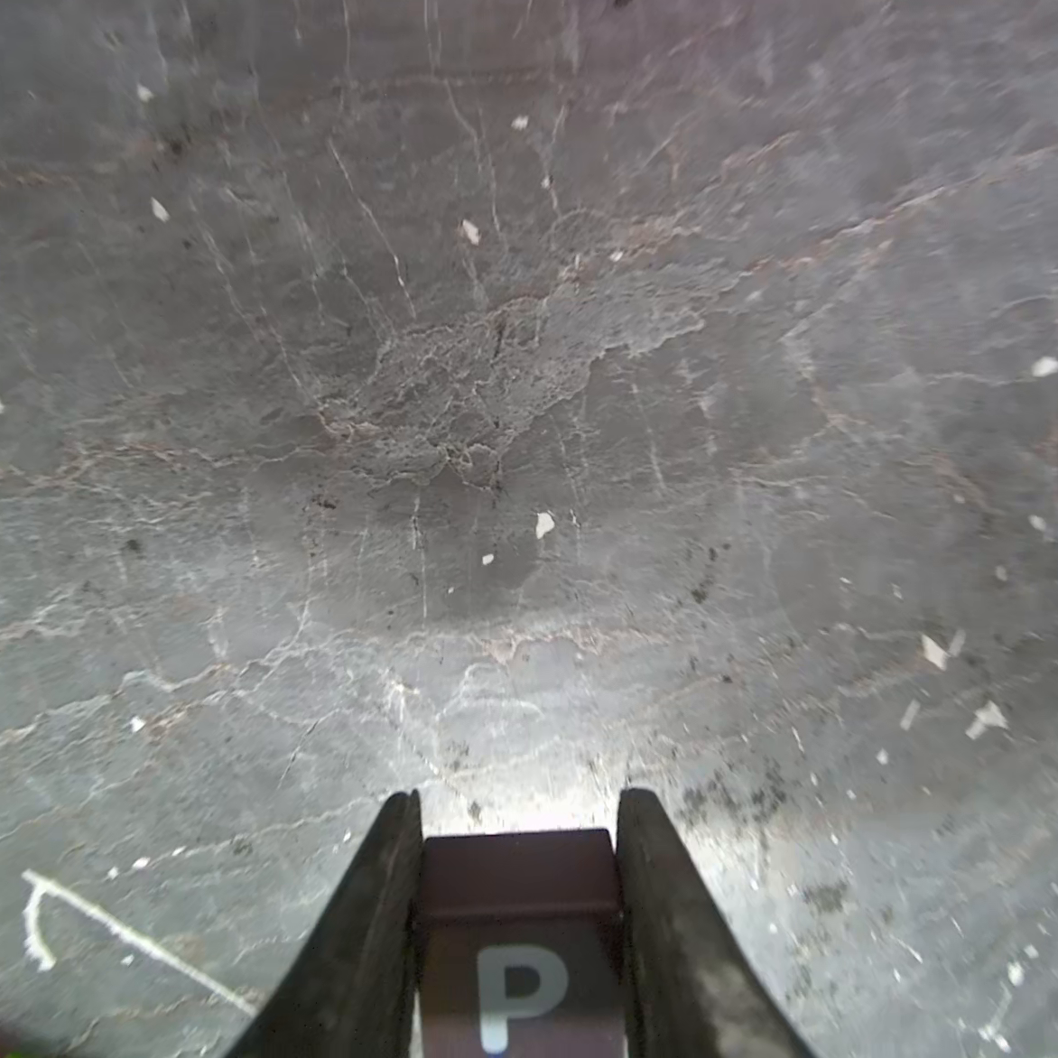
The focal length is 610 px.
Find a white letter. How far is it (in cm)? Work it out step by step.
Location: (497, 958)
Opposite edges: (478, 1000), (564, 996)
Size in pixels = √((564 − 478)² + (1000 − 996)²) = 86 px
Real size ≈ 1.1 cm
Depth = focal length × real size ÷ size in pixels = 610 × 1.1 ÷ 86 = 7.8 cm
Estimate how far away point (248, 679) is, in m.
0.15
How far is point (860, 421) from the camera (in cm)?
15.6
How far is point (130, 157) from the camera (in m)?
0.14
